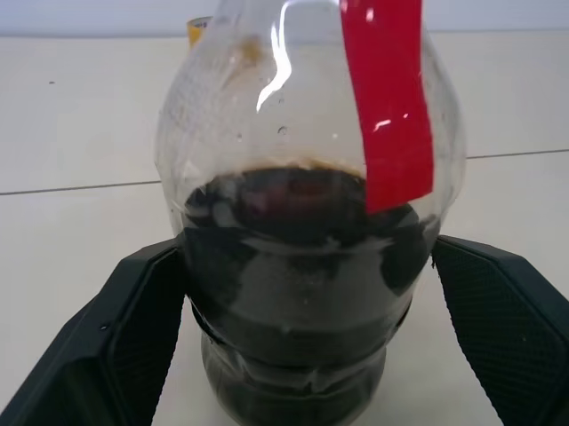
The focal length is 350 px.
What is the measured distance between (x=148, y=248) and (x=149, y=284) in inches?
0.58

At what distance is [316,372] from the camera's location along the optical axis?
78 millimetres

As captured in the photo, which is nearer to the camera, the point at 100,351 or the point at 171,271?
the point at 100,351

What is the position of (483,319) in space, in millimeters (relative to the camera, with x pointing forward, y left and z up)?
(75, -43, -23)

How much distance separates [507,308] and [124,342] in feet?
0.240

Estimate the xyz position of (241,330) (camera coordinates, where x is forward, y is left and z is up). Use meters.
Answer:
(0.074, 0.009, -0.025)

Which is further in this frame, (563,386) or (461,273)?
(461,273)

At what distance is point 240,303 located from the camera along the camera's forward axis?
0.230 ft

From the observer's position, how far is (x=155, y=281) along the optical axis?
0.240ft

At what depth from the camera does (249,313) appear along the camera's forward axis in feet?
0.230

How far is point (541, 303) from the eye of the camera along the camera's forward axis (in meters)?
0.064

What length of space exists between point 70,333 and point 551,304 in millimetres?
86

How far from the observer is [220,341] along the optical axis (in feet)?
0.268

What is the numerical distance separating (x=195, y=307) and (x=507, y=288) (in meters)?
0.067

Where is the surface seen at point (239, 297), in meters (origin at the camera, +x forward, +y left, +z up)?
(0.070, 0.009, -0.017)

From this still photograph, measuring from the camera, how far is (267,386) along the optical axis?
0.274 ft

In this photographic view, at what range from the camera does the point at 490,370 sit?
0.239ft

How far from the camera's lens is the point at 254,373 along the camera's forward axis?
3.23 inches
